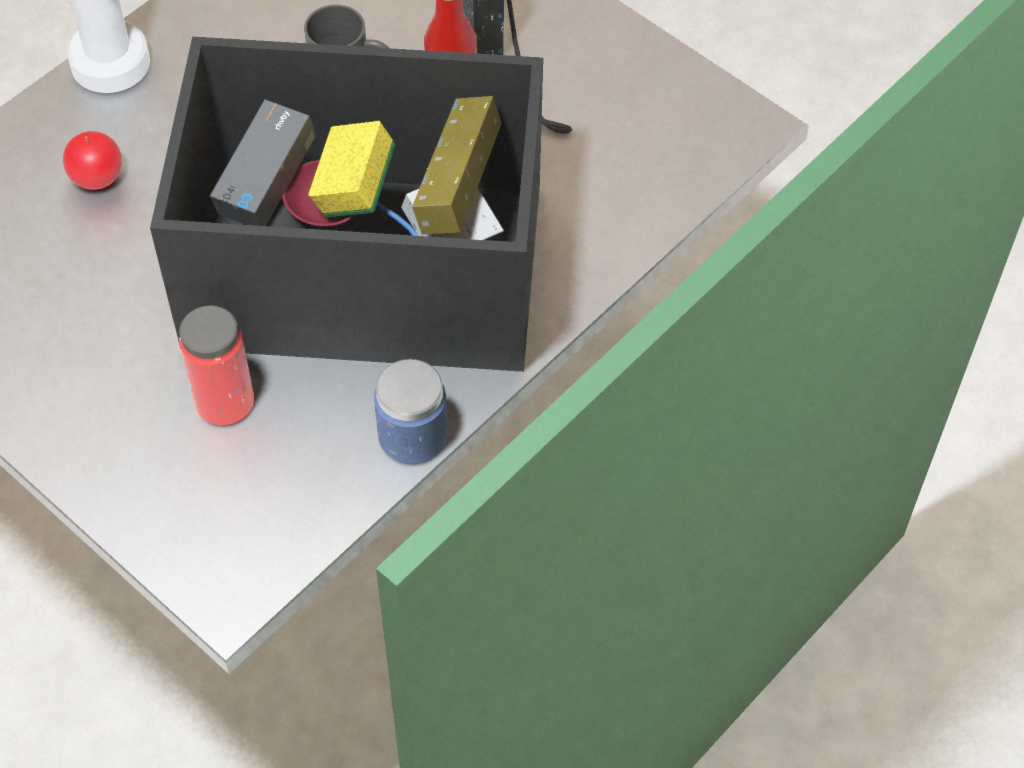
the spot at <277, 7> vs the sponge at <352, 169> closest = the sponge at <352, 169>
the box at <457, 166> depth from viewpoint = 2.00 metres
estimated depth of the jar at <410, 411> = 1.96 metres
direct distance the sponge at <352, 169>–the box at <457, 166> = 0.11 metres
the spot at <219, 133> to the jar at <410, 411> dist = 0.45 metres
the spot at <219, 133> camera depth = 2.19 metres
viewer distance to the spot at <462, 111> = 2.07 metres
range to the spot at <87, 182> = 2.20 metres
